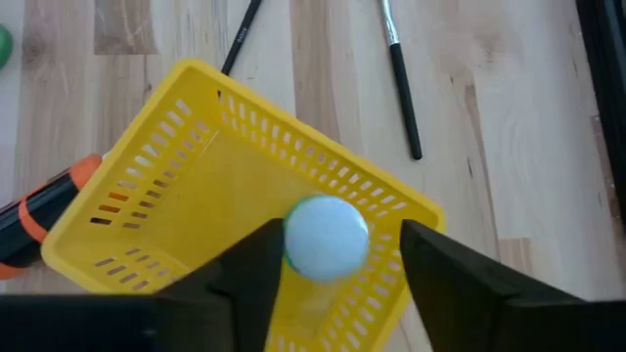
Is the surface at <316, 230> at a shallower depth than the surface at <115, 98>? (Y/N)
Y.

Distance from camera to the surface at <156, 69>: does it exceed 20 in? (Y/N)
N.

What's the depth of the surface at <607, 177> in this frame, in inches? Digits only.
9.0

